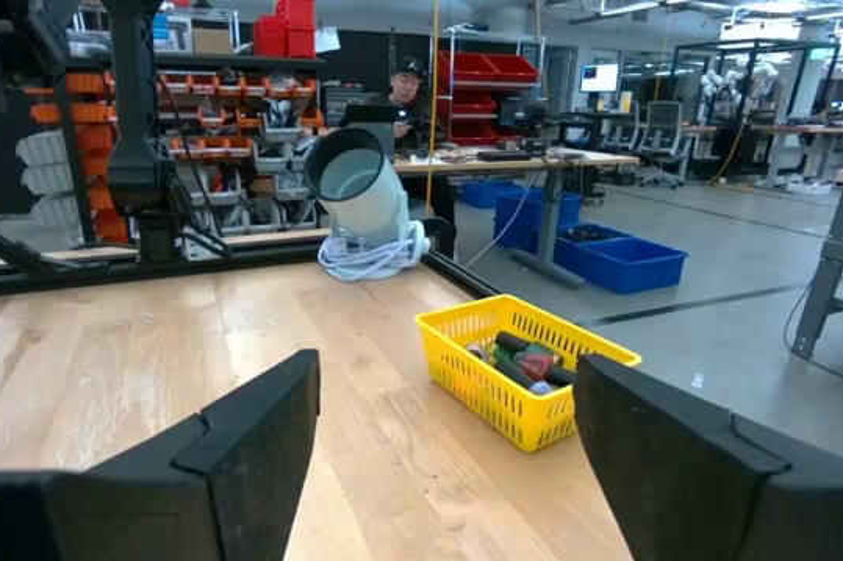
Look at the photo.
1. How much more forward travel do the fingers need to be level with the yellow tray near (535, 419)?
~19.3 cm
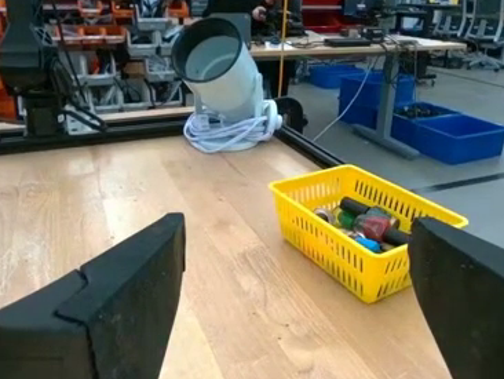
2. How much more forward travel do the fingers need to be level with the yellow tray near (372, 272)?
~19.2 cm
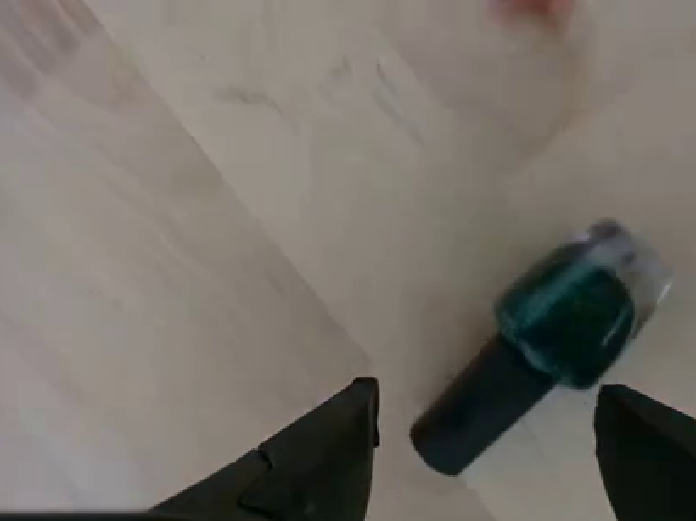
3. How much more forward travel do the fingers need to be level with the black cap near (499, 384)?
~0.5 cm
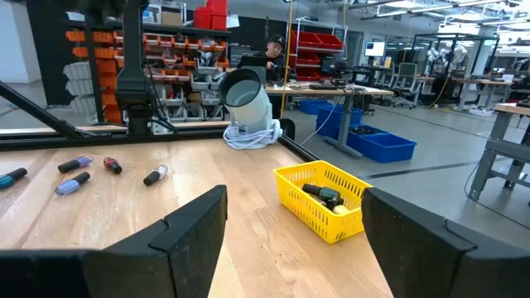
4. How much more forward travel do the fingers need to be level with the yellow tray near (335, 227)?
~19.2 cm
